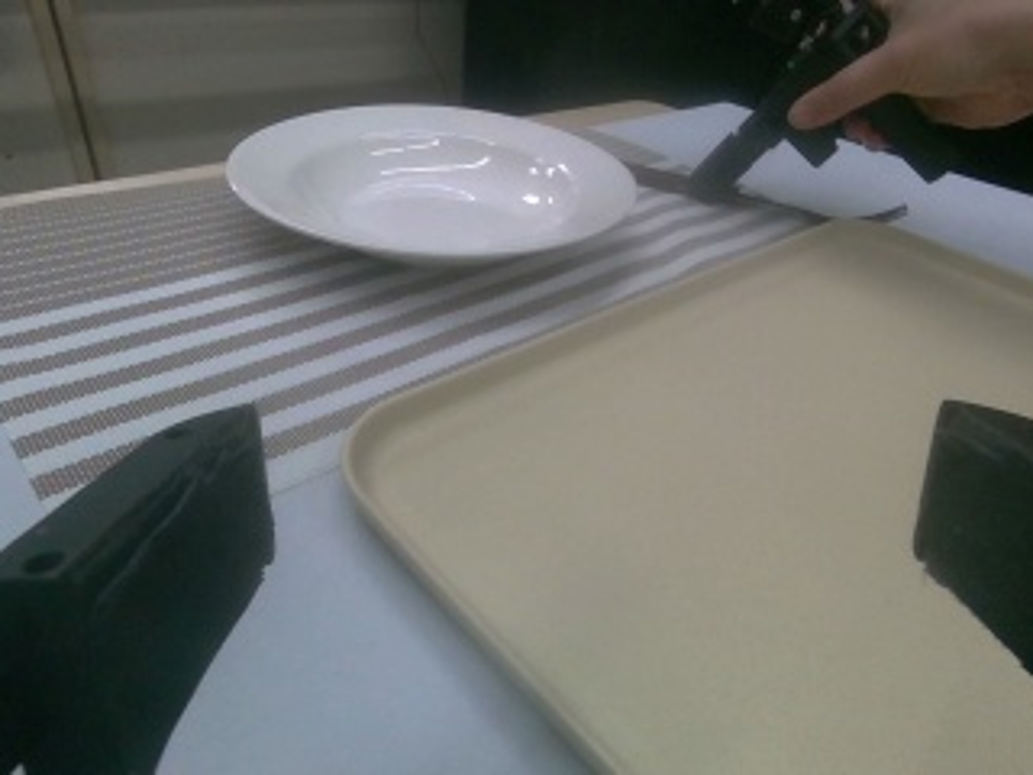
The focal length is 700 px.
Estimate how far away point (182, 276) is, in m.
0.321
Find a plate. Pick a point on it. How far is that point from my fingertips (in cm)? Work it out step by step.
Where the fingertips would meet: at (583, 434), depth ≈ 11.4 cm
Plate: at (427, 179), depth ≈ 42.9 cm
Forward = object depth - fingertip depth = 42.9 - 11.4 = 31.5 cm
Right of the fingertips ≈ -6.8 cm
Down from the fingertips ≈ -13.5 cm
Distance = √(forward² + right² + down²) = √(31.5² + (-6.8)² + (-13.5)²) = 34.9 cm
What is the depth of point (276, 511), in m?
0.215
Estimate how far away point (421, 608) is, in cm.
19.4
